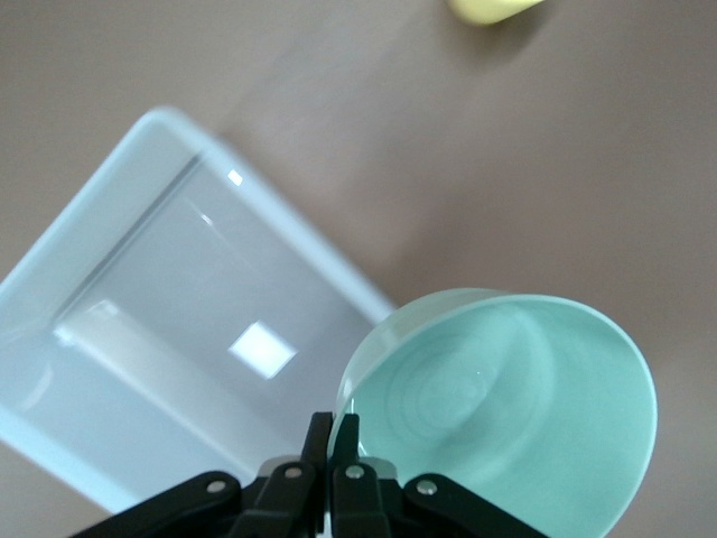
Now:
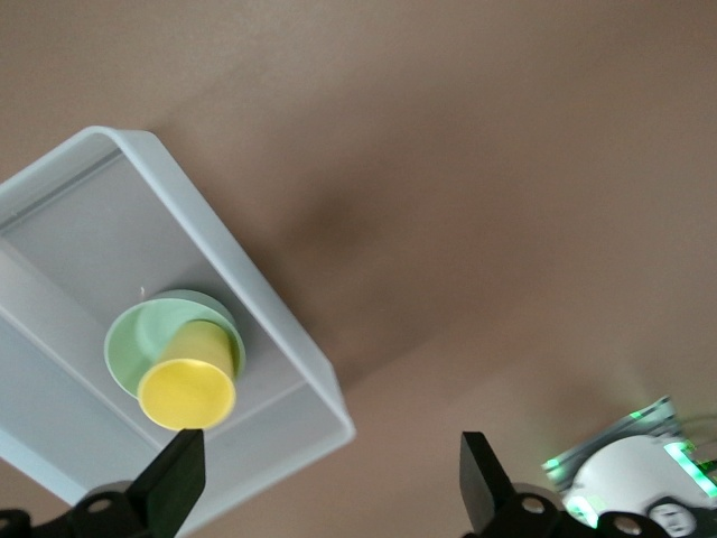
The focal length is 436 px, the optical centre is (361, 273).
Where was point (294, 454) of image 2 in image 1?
hidden
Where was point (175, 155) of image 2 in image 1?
[245, 158]
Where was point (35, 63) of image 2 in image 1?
[102, 98]
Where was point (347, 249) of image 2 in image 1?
[451, 224]
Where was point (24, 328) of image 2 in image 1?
[130, 380]
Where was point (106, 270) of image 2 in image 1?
[198, 301]
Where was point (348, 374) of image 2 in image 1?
hidden
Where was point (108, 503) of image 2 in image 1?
on the gripper
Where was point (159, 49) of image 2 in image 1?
[211, 50]
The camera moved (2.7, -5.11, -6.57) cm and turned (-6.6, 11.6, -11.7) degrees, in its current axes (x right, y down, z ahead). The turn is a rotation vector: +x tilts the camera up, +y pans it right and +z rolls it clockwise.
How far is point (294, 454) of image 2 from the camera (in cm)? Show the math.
Same point in image 1: hidden, so can't triangulate
Depth ≈ 42.1 cm
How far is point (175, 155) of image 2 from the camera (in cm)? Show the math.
Same point in image 1: (245, 158)
Lens distortion: small
Corrected for the turn = (245, 158) rotated by (6.6, -11.6, 11.7) degrees = (172, 58)
Disparity in y = 58 - 155 = -97 px
Pixels from centre = 58 - 273 = -215 px
Depth = (focal length · move down - pixels from centre · move ahead) / disparity = (436 · (-5.11) - (-215) · (-6.57)) / (-97) = (-2227.96 - 1412.55) / (-97) = -3640.51 / (-97) = 37.5 cm
